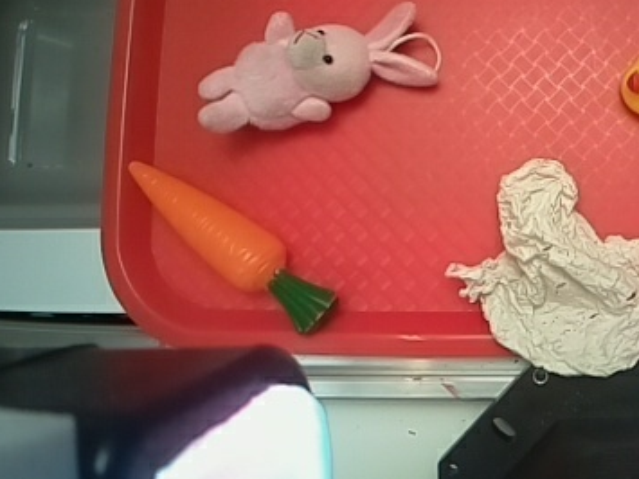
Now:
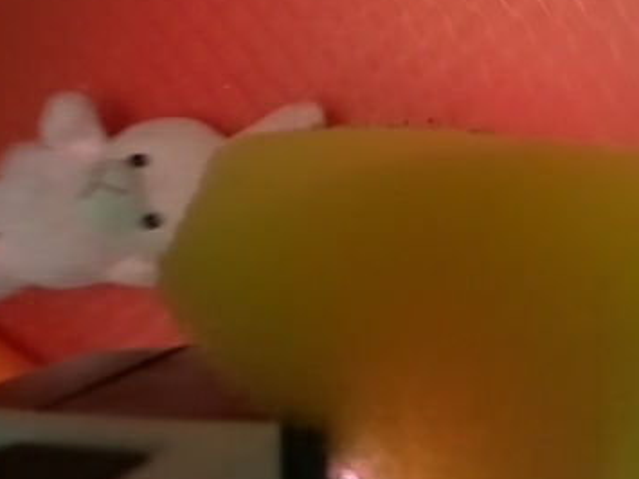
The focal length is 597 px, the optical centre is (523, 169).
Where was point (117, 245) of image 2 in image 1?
[305, 85]
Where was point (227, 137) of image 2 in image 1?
[364, 35]
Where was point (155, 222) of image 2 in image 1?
[331, 60]
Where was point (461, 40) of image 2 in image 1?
out of view
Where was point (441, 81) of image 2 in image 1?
out of view
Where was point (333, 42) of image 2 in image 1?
out of view
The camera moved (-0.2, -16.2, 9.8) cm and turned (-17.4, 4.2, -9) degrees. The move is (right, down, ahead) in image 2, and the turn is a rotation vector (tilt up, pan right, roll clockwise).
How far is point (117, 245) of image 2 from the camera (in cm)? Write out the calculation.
In image 1: (305, 85)
Lens distortion: too large to triangulate
Depth ≈ 15.8 cm
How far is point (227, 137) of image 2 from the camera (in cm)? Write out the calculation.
In image 1: (364, 35)
Lens distortion: small
Corrected for the turn = (364, 35) rotated by (17.4, -4.2, 9) degrees = (333, -214)
Shift in y = -214 − 137 = -351 px
Pixels from centre = -214 − 169 = -383 px
Depth = (focal length × move down − pixels from centre × move ahead) / shift = (597 × (-16.2) − (-383) × 9.8) / (-351) = (-9671.4 − (-3753.4)) / (-351) = -5918 / (-351) = 16.9 cm
